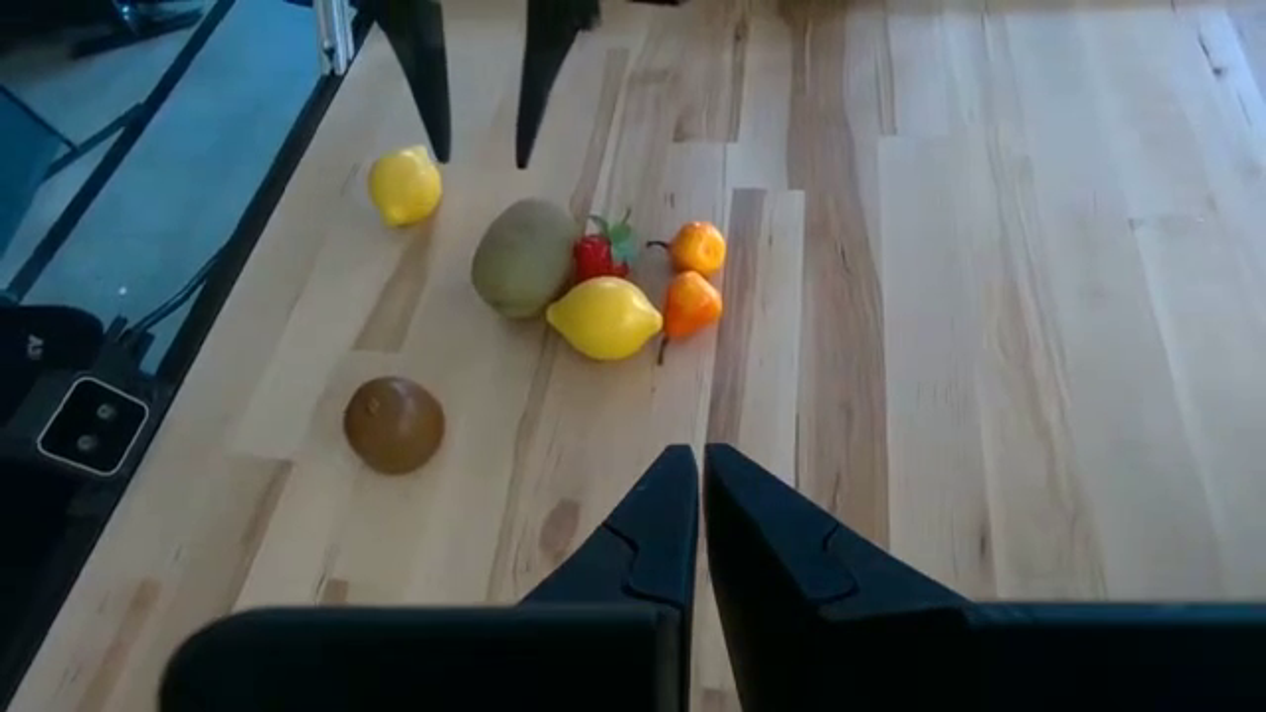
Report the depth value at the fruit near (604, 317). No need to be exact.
Approx. 325 mm.
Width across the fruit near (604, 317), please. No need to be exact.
Approx. 45 mm.
